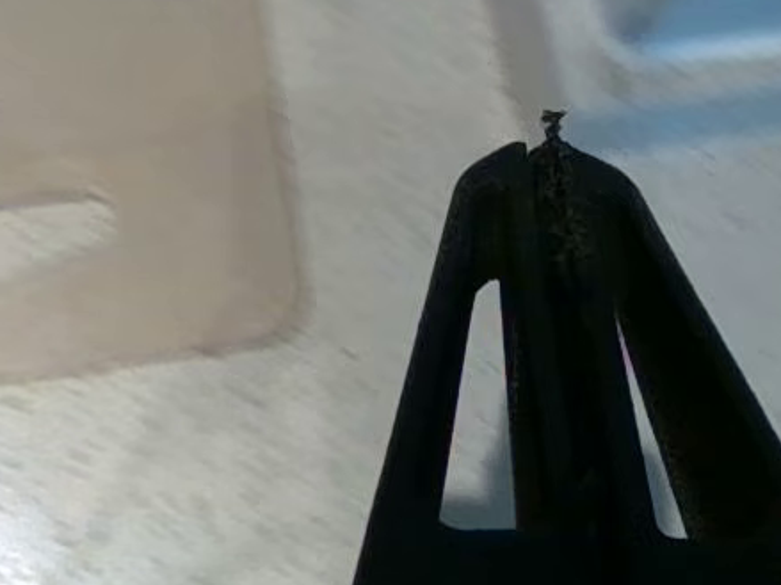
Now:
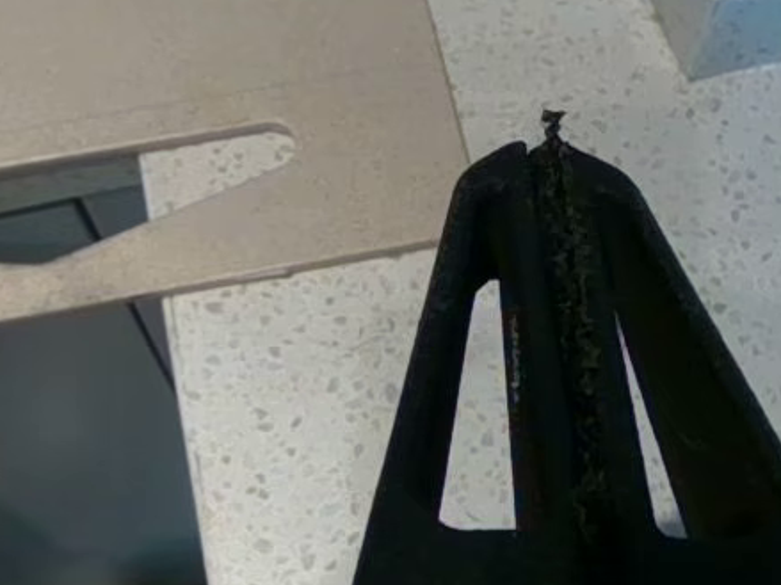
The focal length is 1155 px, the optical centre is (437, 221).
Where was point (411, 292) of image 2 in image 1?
[229, 397]
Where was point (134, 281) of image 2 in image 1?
out of view
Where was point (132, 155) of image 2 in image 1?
out of view
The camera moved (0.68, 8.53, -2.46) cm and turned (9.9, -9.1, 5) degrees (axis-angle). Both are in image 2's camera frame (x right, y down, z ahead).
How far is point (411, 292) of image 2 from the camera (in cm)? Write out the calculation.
Match in image 1: (229, 397)
Lens distortion: small
Without the rotation = (229, 397) rotated by (-9.9, 9.1, -5) degrees = (435, 615)
Disparity in y = 615 - 292 = 323 px
Pixels from centre = 615 - 221 = 394 px
Depth = (focal length * move down - pixels from centre * move ahead) / disparity = (1155 * 8.53 - 394 * (-2.46)) / 323 = (9852.15 - (-969.24)) / 323 = 10821.39 / 323 = 33.5 cm
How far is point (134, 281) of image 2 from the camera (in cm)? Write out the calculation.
Match in image 1: out of view, so can't triangulate
Depth: about 33.2 cm
